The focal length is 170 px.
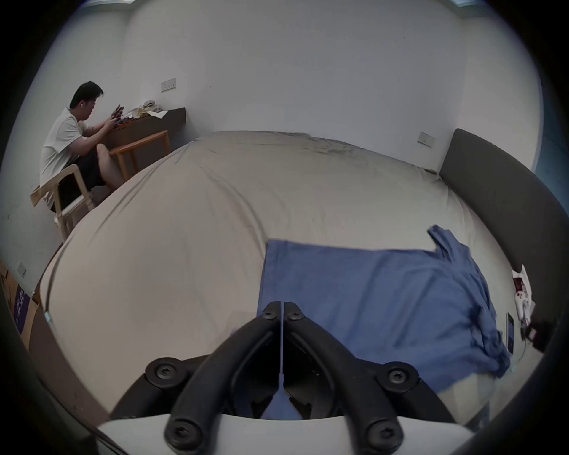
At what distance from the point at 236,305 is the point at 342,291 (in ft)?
0.57

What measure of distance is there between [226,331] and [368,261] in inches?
11.45

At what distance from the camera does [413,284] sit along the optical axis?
27.7 cm

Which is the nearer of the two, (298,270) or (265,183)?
(298,270)

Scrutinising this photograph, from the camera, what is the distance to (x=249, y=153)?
74.0 cm

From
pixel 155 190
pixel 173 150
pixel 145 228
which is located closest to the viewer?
pixel 145 228

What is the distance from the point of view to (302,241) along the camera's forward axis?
0.35m

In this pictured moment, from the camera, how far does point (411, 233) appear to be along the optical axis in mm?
404

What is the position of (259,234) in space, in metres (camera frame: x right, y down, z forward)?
(-0.053, 0.013, 0.351)

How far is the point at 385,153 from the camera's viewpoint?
109.9cm

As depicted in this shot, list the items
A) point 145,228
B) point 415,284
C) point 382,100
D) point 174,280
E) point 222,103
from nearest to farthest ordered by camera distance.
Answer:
point 174,280 → point 415,284 → point 145,228 → point 382,100 → point 222,103

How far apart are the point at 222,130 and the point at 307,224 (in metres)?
1.23

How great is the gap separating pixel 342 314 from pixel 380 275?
12.3 centimetres

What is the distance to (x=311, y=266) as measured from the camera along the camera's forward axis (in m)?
0.30

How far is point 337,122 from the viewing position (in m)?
1.02

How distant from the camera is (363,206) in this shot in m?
0.48

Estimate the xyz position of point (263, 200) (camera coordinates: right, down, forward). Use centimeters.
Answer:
(-5.6, -7.6, 44.7)

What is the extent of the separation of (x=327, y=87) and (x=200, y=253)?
4.091ft

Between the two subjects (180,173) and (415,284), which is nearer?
(415,284)

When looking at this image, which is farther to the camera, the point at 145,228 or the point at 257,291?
the point at 145,228

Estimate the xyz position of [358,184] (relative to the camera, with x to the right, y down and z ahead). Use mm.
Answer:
(279, -164, 587)

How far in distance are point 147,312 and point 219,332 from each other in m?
0.13

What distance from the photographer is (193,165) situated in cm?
61.0
